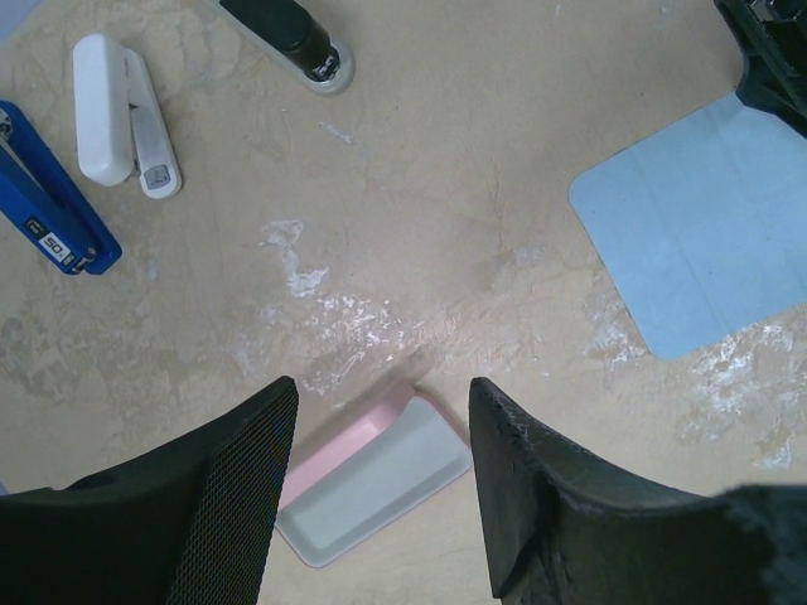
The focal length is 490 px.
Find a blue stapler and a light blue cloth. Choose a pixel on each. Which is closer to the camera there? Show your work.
Blue stapler: at (43, 202), depth ≈ 34.4 cm
Light blue cloth: at (694, 214), depth ≈ 30.7 cm
Depths: 30.7 < 34.4
Closer to the camera: light blue cloth
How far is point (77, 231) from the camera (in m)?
0.354
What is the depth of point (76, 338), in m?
0.397
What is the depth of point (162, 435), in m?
0.397
